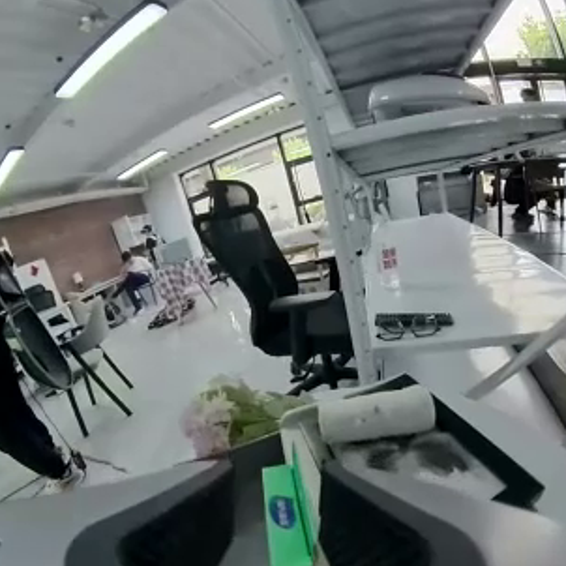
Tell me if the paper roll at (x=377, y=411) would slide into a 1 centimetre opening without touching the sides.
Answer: Nope.
